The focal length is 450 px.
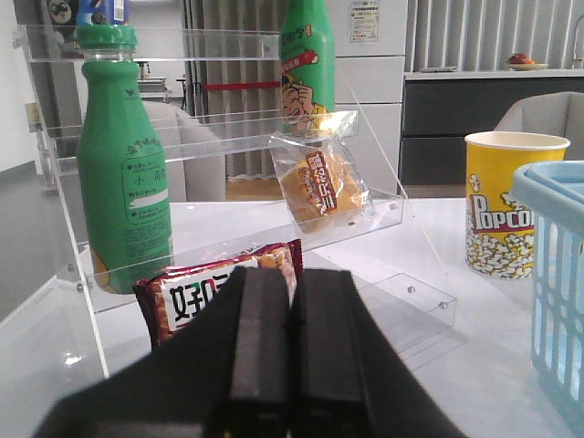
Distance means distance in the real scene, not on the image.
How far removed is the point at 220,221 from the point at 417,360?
19.48 inches

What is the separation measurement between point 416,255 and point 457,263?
58 millimetres

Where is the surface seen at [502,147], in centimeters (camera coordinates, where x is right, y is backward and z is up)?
(24.9, -53.6, 6.1)

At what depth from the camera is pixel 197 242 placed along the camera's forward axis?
2.435 feet

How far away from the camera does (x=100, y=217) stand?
0.348 meters

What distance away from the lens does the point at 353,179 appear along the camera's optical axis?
49.5 cm

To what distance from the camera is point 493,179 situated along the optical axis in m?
0.557

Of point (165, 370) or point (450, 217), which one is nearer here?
point (165, 370)

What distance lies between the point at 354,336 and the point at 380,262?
57.9cm

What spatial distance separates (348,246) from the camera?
2.327 feet

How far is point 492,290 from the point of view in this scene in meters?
0.562

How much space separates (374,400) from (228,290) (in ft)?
0.146

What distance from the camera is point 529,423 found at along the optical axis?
356 mm

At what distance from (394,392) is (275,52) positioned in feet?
1.815

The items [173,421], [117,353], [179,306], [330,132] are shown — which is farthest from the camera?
[330,132]

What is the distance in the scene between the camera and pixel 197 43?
514 mm

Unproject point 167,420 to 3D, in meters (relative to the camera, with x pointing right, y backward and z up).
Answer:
(-0.017, -0.061, -0.030)

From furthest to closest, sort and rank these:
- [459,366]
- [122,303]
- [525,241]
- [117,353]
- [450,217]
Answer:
[450,217], [525,241], [117,353], [459,366], [122,303]

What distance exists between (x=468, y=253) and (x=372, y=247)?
0.141 m

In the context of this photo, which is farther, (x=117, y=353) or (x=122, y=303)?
(x=117, y=353)

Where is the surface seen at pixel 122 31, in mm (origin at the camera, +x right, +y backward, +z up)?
(-123, -326, 121)

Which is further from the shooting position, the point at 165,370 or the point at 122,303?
the point at 122,303

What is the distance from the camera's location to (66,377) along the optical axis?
42.3cm
